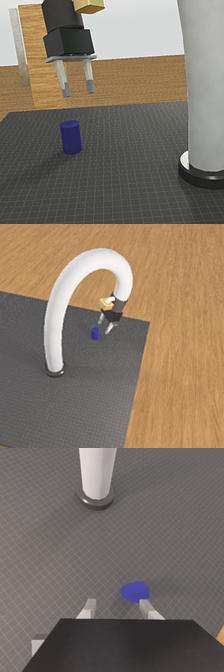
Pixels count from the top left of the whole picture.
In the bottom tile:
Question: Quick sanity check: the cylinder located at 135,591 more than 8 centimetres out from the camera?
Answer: Yes

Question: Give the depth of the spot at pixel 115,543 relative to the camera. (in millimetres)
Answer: Close to 266 millimetres.

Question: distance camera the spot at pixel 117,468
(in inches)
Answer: Estimated at 12.8 inches.

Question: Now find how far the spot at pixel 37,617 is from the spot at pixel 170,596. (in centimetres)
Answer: Somewhere around 26.5 centimetres.

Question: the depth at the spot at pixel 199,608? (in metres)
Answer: Somewhere near 0.259 metres.

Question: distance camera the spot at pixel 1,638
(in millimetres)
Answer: I'd estimate 189 millimetres.

